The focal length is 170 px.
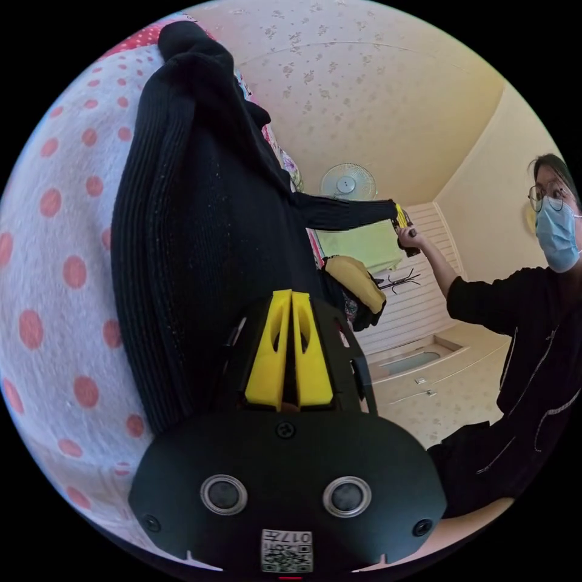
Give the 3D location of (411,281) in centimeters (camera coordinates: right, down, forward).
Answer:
(200.7, -26.7, 247.9)

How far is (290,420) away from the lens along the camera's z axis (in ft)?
0.159

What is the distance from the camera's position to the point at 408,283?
2.488 m

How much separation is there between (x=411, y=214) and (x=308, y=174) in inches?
87.22

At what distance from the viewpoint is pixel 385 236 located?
225.7 cm

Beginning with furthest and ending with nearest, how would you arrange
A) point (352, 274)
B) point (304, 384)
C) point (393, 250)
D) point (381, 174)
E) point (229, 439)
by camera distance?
point (393, 250) → point (381, 174) → point (352, 274) → point (304, 384) → point (229, 439)

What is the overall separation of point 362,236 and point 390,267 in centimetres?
65.4

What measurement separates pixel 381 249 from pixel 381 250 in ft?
0.049

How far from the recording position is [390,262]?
7.403 feet

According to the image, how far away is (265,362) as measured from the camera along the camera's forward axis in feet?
0.247

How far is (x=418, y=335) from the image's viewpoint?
246.0 cm

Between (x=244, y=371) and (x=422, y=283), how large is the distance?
3284 mm

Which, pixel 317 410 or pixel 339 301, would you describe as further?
pixel 339 301

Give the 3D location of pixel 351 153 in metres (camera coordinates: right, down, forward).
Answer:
(0.570, -1.386, 1.250)

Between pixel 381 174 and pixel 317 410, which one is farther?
pixel 381 174

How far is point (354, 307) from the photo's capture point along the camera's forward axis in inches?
33.52

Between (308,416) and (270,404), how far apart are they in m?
0.018

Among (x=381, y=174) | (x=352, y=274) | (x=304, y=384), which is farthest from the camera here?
(x=381, y=174)

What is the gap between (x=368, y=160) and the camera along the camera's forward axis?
1355mm

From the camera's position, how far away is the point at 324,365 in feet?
0.244

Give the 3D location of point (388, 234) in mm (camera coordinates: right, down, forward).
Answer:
(1452, -944, 2258)

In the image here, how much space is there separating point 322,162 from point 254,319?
5.984 feet

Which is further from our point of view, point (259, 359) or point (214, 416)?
point (259, 359)
